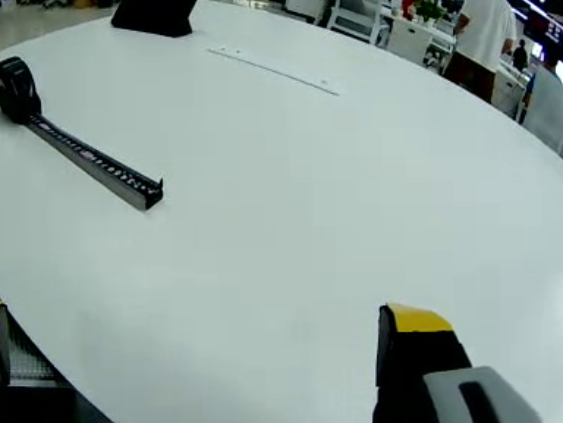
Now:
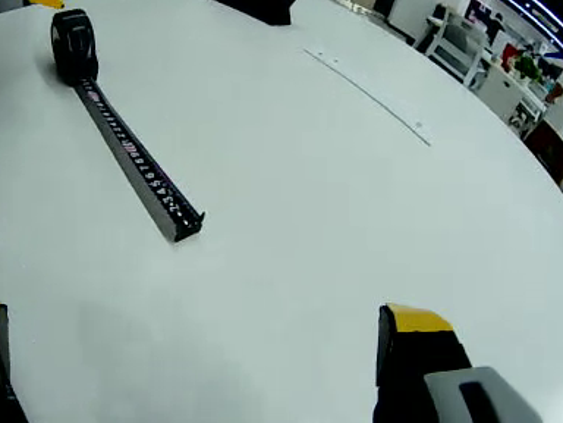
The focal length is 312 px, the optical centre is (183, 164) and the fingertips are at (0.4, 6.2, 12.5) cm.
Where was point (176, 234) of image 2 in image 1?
[145, 203]
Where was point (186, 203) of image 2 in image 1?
[146, 178]
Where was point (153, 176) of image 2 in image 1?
[113, 169]
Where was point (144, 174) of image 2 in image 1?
[106, 169]
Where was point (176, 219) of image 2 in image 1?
[143, 192]
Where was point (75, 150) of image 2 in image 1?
[42, 169]
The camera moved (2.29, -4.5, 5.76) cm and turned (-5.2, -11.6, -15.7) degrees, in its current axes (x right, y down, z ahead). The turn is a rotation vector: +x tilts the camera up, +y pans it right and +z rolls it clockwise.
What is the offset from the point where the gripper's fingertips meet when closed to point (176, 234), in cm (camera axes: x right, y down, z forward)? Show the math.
Match in image 1: (145, 203)
Lens distortion: small
Without the rotation = (145, 203) rotated by (5.2, 11.6, 15.7) degrees = (203, 172)
Shift in y = 172 − 234 = -62 px
Pixels from centre = 172 − 164 = 8 px
Depth = (focal length × move down − pixels from centre × move ahead) / shift = (312 × (-4.5) − 8 × 5.76) / (-62) = (-1404 − 46.08) / (-62) = -1450.08 / (-62) = 23.4 cm
Right of the camera ≈ -0.6 cm
Down from the camera ≈ 5.4 cm
Offset = (right, down, depth) − fingertips = (-0.6, 5.4, 23.4) − (0.4, 6.2, 12.5) = (-1.0, -0.8, 10.9) cm
Between the fingers? no
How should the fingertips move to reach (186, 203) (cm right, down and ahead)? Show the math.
Match in image 1: (146, 178)
Lens distortion: small
Without the rotation = (146, 178) rotated by (5.2, 11.6, 15.7) degrees = (210, 148)
Shift in y = 148 − 203 = -55 px
Pixels from centre = 148 − 164 = -16 px
Depth = (focal length × move down − pixels from centre × move ahead) / shift = (312 × (-4.5) − (-16) × 5.76) / (-55) = (-1404 − (-92.16)) / (-55) = -1311.84 / (-55) = 23.9 cm
Right of the camera = (x − centre x) × depth / focal length = (186 − 183) × 23.9 / 312 = 0.2 cm
Down from the camera = (y − centre y) × depth / focal length = (203 − 164) × 23.9 / 312 = 3.0 cm
Offset = (right, down, depth) − fingertips = (0.2, 3.0, 23.9) − (0.4, 6.2, 12.5) = (-0.2, -3.2, 11.4) cm
Between the fingers? no
